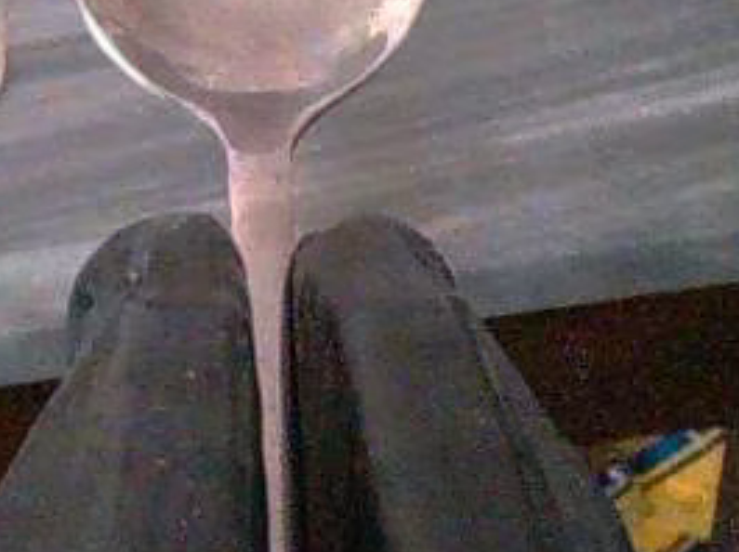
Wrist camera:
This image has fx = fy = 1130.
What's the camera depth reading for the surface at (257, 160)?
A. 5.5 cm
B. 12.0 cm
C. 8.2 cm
B. 12.0 cm
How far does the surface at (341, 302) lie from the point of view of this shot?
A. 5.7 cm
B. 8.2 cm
B. 8.2 cm
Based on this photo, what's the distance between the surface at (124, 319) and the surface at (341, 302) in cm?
1.6 cm.
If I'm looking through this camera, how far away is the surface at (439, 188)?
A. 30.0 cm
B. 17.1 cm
A. 30.0 cm
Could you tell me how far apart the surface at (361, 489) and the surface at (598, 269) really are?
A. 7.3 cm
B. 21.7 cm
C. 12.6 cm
B. 21.7 cm
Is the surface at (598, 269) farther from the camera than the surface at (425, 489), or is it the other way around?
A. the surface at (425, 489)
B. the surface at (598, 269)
B. the surface at (598, 269)
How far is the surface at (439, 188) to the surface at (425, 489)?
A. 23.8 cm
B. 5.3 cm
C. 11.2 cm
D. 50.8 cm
A. 23.8 cm
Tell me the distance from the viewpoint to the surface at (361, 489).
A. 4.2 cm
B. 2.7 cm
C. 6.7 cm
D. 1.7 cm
C. 6.7 cm
